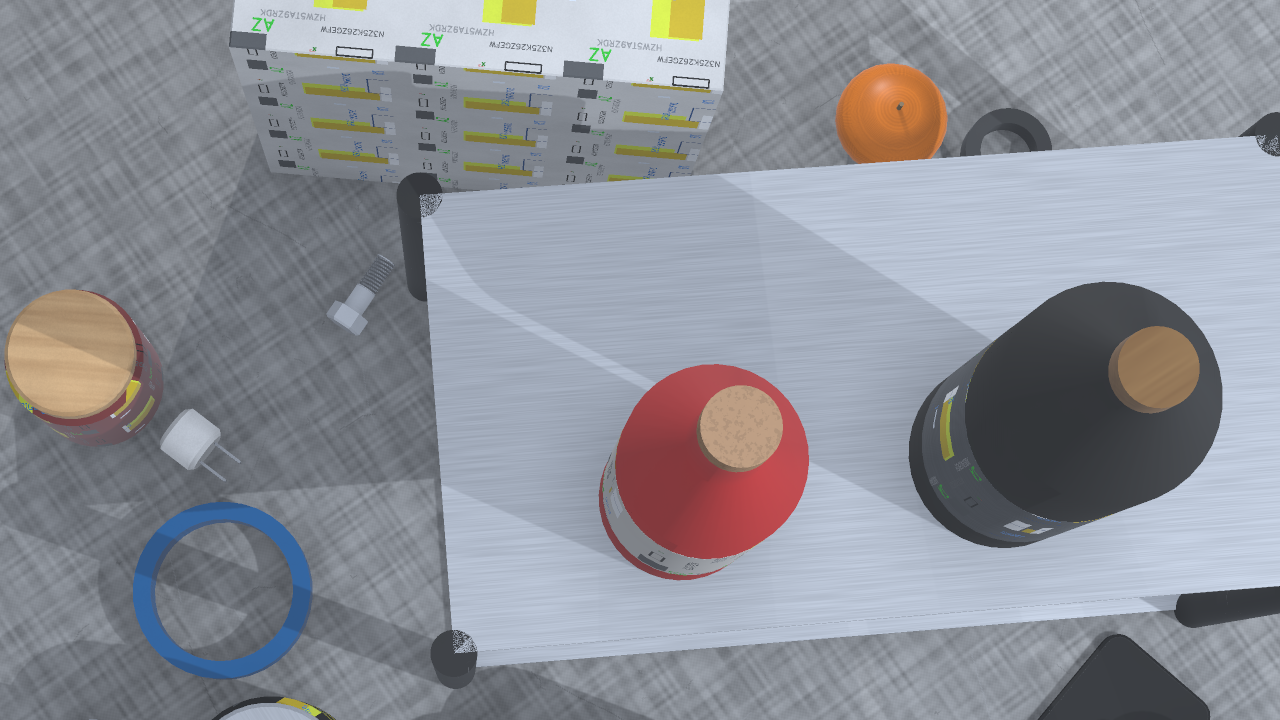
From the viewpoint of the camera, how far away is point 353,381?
1606 millimetres

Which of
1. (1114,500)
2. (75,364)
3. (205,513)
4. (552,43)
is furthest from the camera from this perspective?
(205,513)

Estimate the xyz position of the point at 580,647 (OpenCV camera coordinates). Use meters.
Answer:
(-0.032, 0.157, 1.589)

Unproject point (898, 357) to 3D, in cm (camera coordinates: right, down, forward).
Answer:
(12.1, -0.1, 136.5)

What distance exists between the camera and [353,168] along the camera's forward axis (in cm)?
159.0

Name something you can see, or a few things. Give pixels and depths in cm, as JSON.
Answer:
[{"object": "jar", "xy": [83, 367], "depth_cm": 147.1}, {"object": "bottle", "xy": [703, 472], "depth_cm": 110.0}]

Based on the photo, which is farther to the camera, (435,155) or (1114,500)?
(435,155)

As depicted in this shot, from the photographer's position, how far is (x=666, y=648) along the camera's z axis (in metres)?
1.592

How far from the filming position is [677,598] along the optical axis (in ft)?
4.410

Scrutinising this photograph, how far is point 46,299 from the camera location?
1474 mm

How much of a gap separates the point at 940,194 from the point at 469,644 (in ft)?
1.003

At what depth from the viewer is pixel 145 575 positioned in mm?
1562

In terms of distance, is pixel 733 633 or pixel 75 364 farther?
pixel 733 633

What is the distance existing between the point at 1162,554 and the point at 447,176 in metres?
0.460

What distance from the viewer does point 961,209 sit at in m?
1.377

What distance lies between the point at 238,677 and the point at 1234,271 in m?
0.573

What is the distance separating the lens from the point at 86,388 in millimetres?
1469

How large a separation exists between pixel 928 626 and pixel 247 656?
37.1cm
